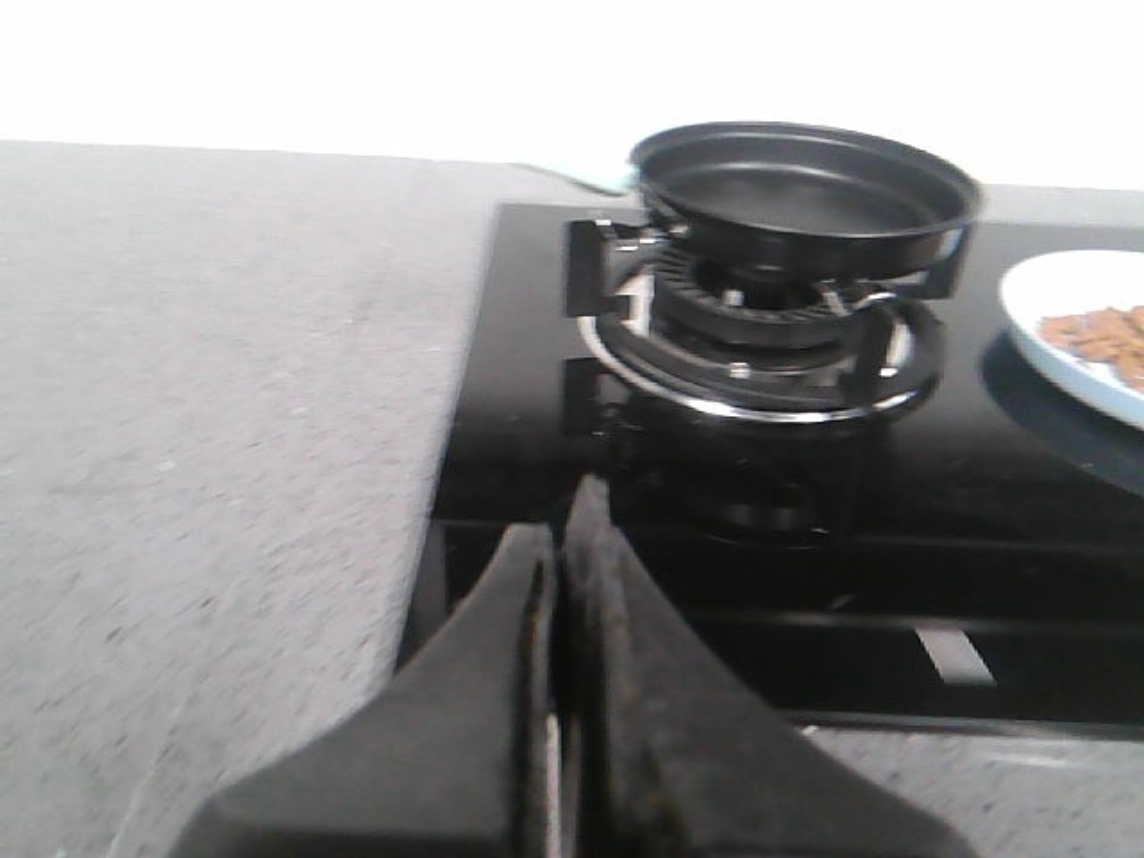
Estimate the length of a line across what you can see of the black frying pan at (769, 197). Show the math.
True size ~ 15.0 cm
Opposite edges: (646, 201), (980, 201)
Apparent size = 980 - 646 = 334 px
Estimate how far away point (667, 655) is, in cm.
8.5
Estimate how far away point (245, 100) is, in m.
0.68
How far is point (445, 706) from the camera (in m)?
0.07
